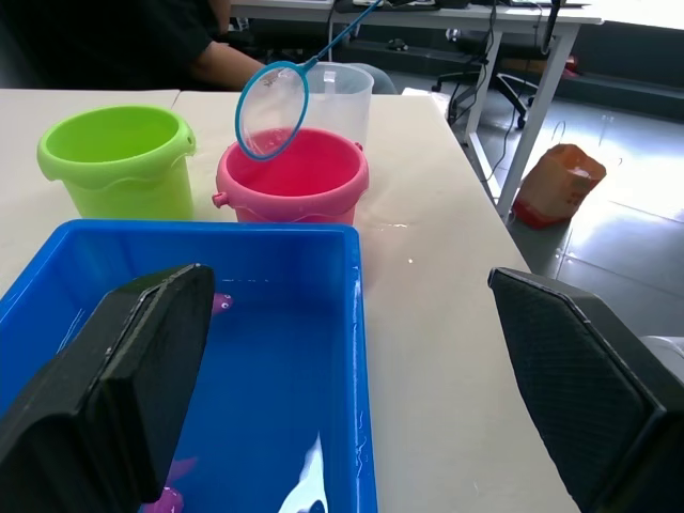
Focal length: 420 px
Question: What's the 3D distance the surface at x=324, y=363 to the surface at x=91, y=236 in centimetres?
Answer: Roughly 16.5 centimetres.

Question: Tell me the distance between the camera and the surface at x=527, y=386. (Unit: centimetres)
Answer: Somewhere near 8.4 centimetres.

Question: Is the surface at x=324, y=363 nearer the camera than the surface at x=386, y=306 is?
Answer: Yes

